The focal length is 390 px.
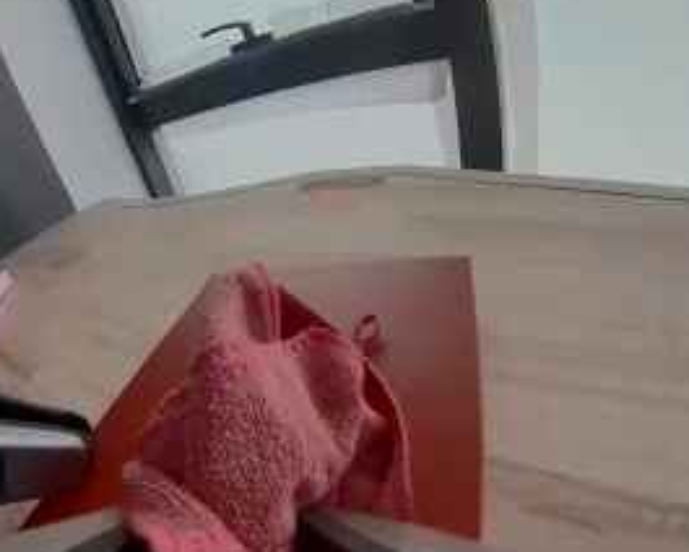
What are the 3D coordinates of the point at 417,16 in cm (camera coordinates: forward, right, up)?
(64.5, 14.4, 44.5)

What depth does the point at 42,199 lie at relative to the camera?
951mm

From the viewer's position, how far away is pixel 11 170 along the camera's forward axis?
0.950 meters

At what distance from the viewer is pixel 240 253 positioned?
14.87 inches

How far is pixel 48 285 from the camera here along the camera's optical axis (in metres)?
0.429

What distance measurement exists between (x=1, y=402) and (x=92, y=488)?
0.068 m

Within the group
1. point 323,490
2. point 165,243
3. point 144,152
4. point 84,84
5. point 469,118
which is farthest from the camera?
point 144,152

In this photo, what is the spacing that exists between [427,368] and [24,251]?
2.769ft

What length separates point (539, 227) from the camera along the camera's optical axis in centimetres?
32.2

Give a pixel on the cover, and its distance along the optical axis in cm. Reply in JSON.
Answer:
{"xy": [435, 339], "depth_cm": 17.9}

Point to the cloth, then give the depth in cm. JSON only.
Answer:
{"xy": [269, 417], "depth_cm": 8.6}

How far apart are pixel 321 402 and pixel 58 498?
0.421 feet

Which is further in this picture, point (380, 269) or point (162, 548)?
point (380, 269)

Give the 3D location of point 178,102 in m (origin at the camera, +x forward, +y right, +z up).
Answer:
(0.951, -0.422, 0.478)

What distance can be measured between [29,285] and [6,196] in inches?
40.46

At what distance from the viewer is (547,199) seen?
364 mm

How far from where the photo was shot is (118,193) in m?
1.012

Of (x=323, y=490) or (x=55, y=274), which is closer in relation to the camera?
(x=323, y=490)

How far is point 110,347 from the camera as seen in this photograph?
10.79 inches
